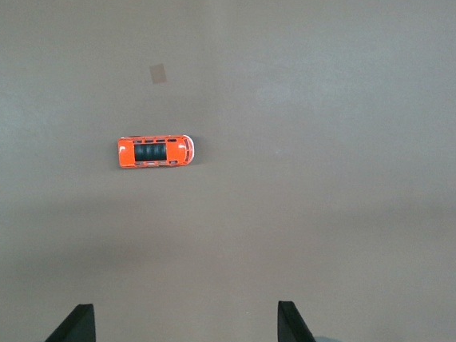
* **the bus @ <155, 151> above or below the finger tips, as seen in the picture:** above
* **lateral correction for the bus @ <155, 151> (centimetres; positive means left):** 7
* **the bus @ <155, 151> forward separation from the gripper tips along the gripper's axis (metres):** 0.34
